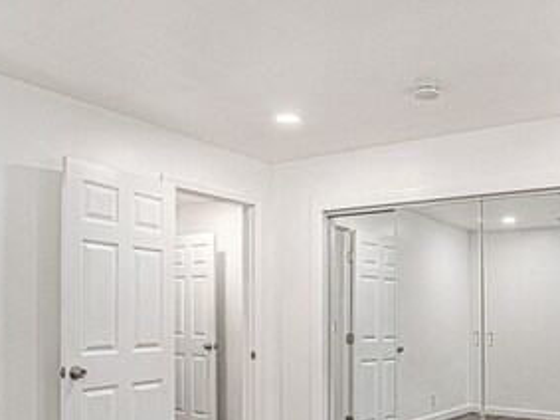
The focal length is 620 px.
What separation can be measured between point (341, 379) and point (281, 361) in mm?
530

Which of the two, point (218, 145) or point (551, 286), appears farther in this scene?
point (218, 145)

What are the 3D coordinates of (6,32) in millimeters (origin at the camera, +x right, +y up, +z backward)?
(-1202, 769, -3113)

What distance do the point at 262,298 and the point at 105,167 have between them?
169 centimetres

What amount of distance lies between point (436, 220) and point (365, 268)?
663 millimetres

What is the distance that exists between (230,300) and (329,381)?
2222mm

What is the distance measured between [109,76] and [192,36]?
29.3 inches

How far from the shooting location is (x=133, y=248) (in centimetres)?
402

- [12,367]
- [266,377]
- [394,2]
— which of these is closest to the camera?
[394,2]

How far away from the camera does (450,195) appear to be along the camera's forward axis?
13.8 ft

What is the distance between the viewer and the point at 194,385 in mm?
6592

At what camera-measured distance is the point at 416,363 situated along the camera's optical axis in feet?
14.3

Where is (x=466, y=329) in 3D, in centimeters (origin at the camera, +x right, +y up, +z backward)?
(128, -82, -409)

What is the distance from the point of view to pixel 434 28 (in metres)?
2.82

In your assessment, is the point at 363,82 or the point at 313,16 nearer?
the point at 313,16

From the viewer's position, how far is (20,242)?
3588 mm

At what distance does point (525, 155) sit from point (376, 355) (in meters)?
1.78

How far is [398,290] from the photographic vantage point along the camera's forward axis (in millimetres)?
4492

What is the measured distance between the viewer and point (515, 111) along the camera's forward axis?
3788mm

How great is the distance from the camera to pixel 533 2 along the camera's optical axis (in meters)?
2.54

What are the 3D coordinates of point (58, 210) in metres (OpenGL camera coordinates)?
(-1.24, -0.03, -3.77)

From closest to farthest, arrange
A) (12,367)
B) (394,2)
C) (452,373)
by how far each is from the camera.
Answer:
(394,2) < (12,367) < (452,373)

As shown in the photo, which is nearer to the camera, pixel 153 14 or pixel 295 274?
pixel 153 14
